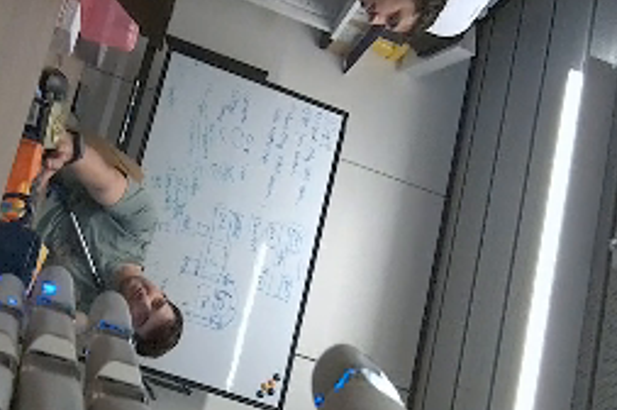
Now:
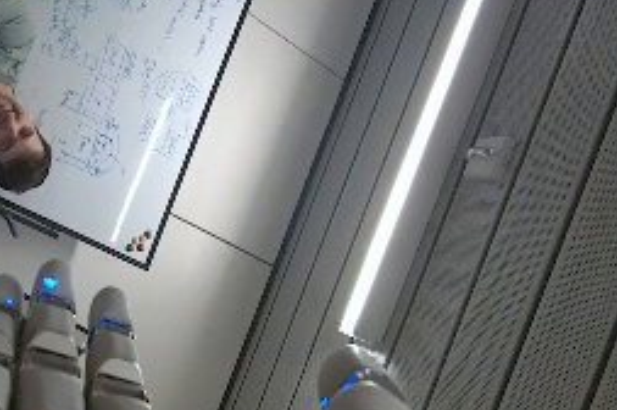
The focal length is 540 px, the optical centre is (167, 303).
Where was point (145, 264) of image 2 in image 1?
[277, 408]
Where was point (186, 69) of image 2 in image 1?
[289, 218]
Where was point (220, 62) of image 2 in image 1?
[321, 205]
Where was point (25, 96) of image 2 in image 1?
[150, 270]
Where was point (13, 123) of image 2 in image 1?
[146, 298]
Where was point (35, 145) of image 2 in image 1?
[167, 313]
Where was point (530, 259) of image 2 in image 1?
out of view
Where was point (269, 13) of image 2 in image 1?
[359, 154]
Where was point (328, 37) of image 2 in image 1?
[420, 162]
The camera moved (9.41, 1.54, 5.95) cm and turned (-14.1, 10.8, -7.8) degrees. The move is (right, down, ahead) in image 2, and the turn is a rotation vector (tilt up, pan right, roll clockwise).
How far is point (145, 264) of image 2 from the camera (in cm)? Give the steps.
Match in image 1: (277, 408)
Lens distortion: small, but non-square pixels can throw off triangulation
Depth ≈ 207.5 cm
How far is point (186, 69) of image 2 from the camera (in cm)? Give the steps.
Match in image 1: (289, 218)
Lens distortion: small, but non-square pixels can throw off triangulation
Depth ≈ 203.0 cm
